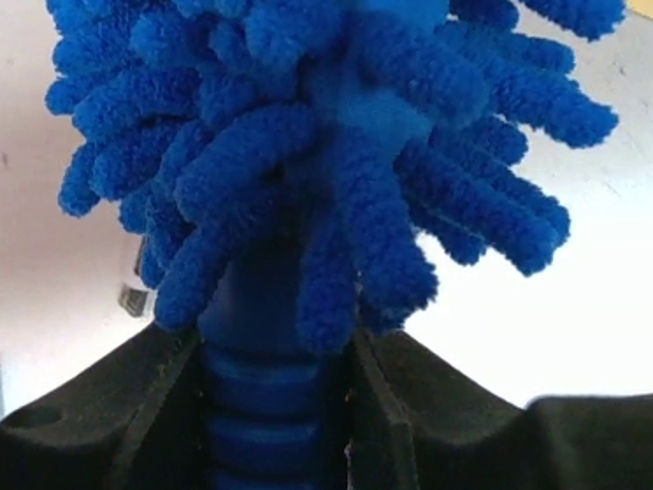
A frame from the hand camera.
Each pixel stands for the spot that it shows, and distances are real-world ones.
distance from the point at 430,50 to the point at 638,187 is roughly 0.371 m
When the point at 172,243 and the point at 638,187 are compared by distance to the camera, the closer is the point at 172,243.
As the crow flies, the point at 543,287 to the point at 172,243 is 0.344 m.
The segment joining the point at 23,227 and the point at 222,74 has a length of 0.408 m.
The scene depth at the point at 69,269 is 0.448 m.
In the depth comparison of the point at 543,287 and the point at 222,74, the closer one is the point at 222,74.
